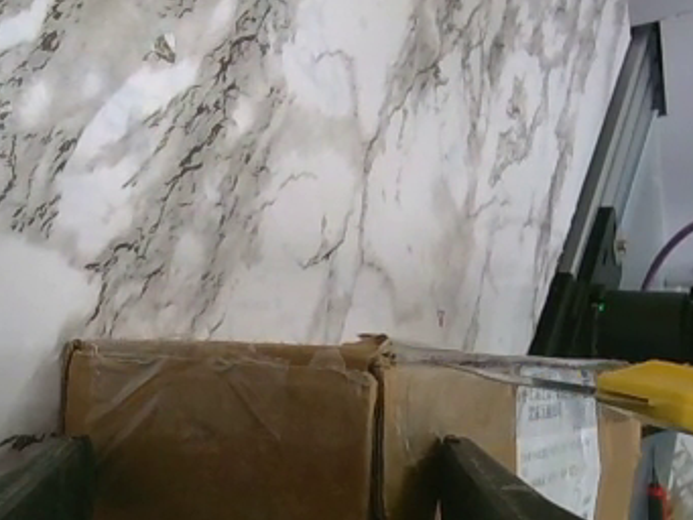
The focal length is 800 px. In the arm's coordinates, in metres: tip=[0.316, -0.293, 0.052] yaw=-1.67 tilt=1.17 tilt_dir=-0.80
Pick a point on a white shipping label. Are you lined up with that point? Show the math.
White shipping label: pixel (557, 427)
Spot straight below the gripper: (259, 455)
Offset right in the picture ≈ 0.085 m
Offset up in the picture ≈ -0.005 m (as if seen from straight overhead; perspective puts the point's pixel above the landing spot)
Picture right, in the arm's axes = (cos(yaw), sin(yaw)) = (cos(-1.67), sin(-1.67)) = (-0.099, -0.995)
Picture up, in the arm's axes = (-sin(yaw), cos(yaw)) = (0.995, -0.099)
Move = offset right × picture right + offset up × picture up = 0.085 × (-0.099, -0.995) + (-0.005) × (0.995, -0.099) = (-0.013, -0.084) m
Target = tip + move = (0.316, -0.293) + (-0.013, -0.084) = (0.303, -0.377) m
Length of the move = √((-0.013)² + (-0.084)²) = 0.085 m
Lined up (within 0.02 m)? 0.085 ≥ 0.02, so no
